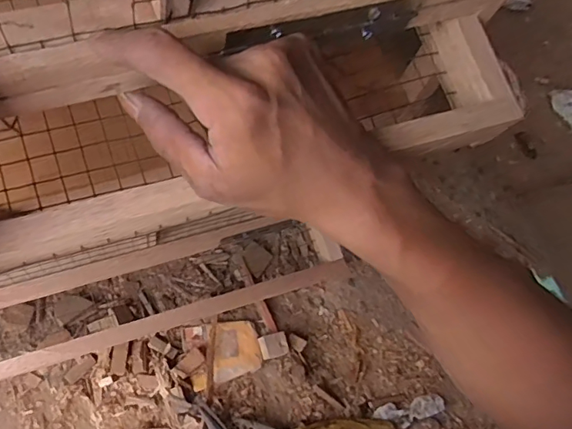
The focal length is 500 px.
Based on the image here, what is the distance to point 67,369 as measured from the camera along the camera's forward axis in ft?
1.880

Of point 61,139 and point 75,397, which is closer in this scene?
point 61,139

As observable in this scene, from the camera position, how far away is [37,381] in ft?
1.836

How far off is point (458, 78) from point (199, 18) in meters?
0.182

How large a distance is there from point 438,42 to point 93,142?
0.237 meters

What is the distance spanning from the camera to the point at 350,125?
0.253 meters

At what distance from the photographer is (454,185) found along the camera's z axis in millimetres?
785

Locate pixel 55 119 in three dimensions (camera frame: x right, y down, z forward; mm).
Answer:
(-133, -55, 280)

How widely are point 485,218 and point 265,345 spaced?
376 millimetres

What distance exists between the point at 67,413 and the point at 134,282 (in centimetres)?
18.0

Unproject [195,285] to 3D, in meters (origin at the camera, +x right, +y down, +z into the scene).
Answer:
(-0.122, 0.095, 0.656)

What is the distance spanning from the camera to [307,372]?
62.7 centimetres

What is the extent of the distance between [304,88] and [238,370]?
463mm

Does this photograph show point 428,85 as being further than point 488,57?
Yes

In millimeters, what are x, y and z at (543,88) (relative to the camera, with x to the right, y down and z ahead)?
(419, -203, 898)

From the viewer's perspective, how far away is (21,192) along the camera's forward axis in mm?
260

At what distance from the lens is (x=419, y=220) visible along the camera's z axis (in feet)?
0.864

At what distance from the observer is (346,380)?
0.636 m

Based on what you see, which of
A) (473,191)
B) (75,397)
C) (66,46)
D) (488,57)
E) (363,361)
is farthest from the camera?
(473,191)

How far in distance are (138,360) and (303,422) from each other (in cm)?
21.8

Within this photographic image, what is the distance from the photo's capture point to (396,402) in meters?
0.633

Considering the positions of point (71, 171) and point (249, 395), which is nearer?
point (71, 171)

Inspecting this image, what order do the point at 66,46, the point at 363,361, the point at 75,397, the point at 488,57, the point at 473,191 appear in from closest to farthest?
1. the point at 66,46
2. the point at 488,57
3. the point at 75,397
4. the point at 363,361
5. the point at 473,191
